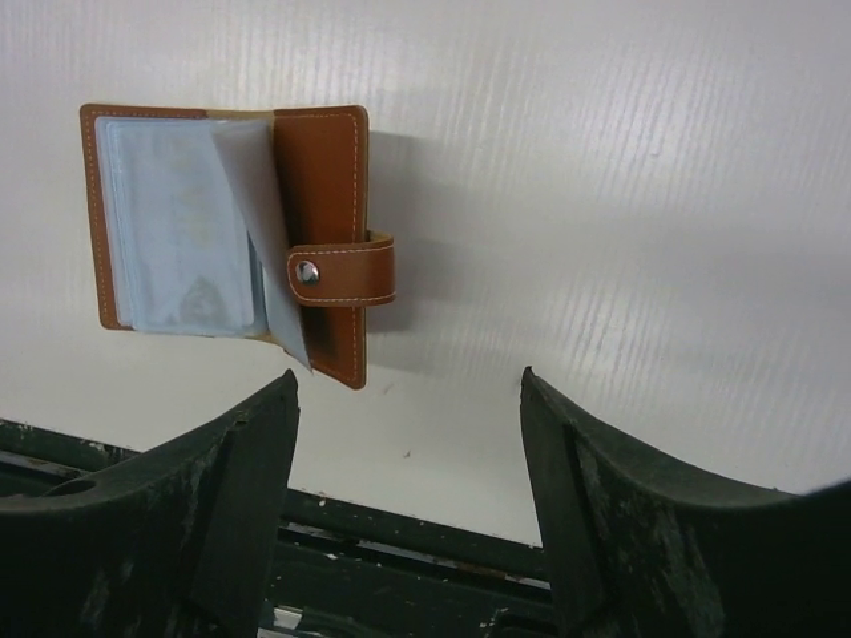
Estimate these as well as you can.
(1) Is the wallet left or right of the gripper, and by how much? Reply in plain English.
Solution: 0.051 meters left, more or less.
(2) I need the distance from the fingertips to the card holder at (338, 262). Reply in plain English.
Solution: Approximately 0.054 meters.
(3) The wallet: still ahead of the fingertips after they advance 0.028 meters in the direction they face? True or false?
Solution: true
